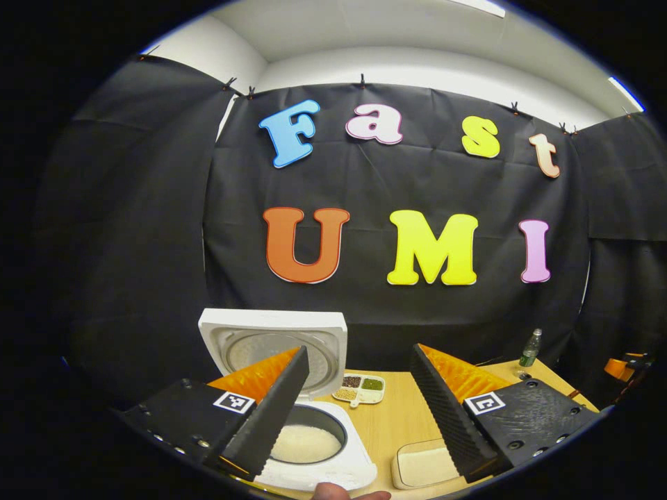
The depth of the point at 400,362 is 73.2 centimeters.
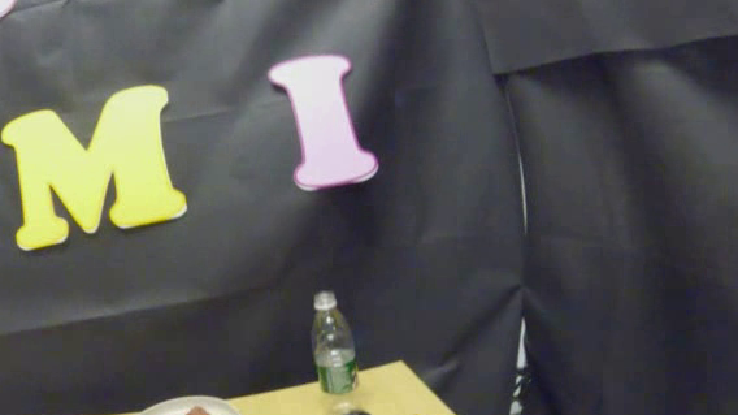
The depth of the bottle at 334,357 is 55.3 centimeters.
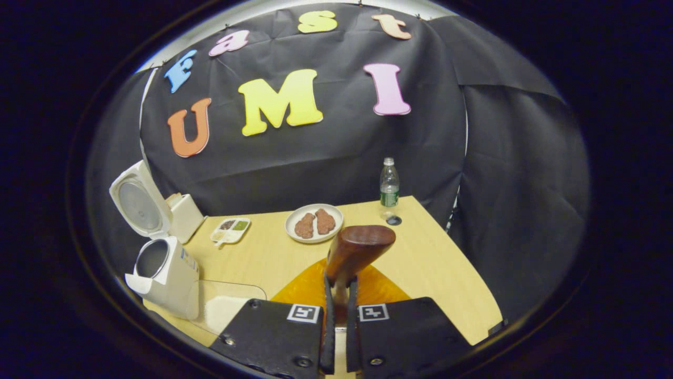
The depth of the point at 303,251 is 45.8 centimeters.
